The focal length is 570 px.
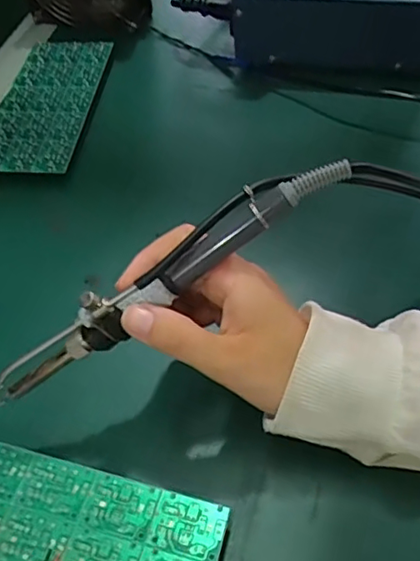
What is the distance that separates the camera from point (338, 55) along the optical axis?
46.1cm

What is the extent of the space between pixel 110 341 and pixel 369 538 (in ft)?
0.523

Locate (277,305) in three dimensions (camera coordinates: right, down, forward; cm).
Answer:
(3.3, 1.2, 27.1)

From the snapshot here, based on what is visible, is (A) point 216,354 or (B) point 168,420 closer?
(A) point 216,354

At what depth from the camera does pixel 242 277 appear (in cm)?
26.6

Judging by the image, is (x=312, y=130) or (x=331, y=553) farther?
(x=312, y=130)

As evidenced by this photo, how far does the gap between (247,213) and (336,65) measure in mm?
268

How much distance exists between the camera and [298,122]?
47.0 cm

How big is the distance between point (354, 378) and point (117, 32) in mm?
421

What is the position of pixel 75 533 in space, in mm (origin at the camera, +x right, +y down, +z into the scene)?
(-64, 119, 276)

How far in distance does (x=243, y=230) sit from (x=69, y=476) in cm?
15.2

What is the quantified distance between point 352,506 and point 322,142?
0.288m

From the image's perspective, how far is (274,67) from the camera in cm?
47.5

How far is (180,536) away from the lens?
271 mm

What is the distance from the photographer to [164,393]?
32.4cm

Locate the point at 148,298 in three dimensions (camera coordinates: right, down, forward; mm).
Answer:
(-28, 8, 266)

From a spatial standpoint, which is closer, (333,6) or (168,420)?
(168,420)

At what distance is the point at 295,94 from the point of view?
1.531 ft

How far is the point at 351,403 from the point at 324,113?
27.5 cm

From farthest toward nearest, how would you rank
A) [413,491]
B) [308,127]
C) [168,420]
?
1. [308,127]
2. [168,420]
3. [413,491]

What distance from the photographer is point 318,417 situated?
0.266 metres

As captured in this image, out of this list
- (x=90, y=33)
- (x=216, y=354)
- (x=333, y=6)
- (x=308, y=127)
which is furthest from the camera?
(x=90, y=33)

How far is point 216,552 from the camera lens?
26.6 cm
